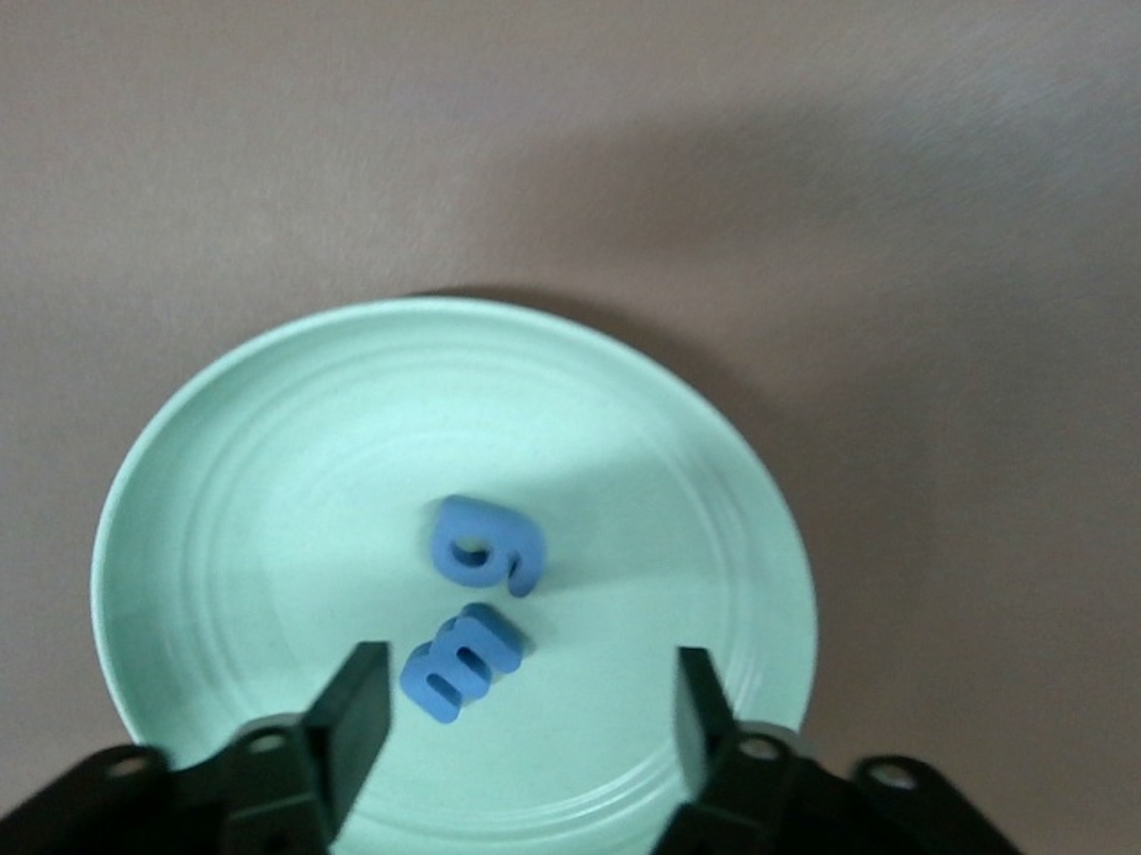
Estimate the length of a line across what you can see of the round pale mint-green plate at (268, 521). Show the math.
Physical size ≈ 19.2 cm
Opposite edges: (93, 576), (808, 576)
Size in the image = 808 - 93 = 715 px
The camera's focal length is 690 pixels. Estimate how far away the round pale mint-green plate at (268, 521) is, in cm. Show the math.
Depth = focal length × physical size / size in the image = 690 × 19.2 / 715 = 18.5 cm
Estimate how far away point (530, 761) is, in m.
0.225
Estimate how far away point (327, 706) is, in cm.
12.6
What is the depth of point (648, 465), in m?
0.189
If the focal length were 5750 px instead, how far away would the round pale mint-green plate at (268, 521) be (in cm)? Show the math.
Depth = focal length × physical size / size in the image = 5750 × 19.2 / 715 = 154.4 cm
